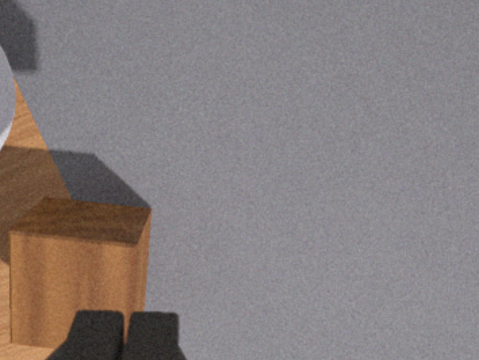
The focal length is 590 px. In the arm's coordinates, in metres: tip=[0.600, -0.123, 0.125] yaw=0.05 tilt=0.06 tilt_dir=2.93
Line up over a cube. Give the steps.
Cube: at (75, 265)
Where the gripper would land: (172, 202)
Gap right in the picture ≈ -0.025 m
Gap up in the picture ≈ -0.009 m
Picture right, in the arm's axes = (cos(yaw), sin(yaw)) = (cos(0.05), sin(0.05)) = (0.999, 0.050)
Picture up, in the arm's axes = (-sin(yaw), cos(yaw)) = (-0.050, 0.999)
Move = gap right * picture right + gap up * picture up = -0.025 * (0.999, 0.050) + (-0.009) * (-0.050, 0.999) = (-0.025, -0.010) m
Target = tip + move = (0.600, -0.123) + (-0.025, -0.010) = (0.575, -0.133) m
Length of the move = sqrt((-0.025)^2 + (-0.010)^2) = 0.027 m
Lined up before moving (within 0.02 m)? 0.027 >= 0.02, so no
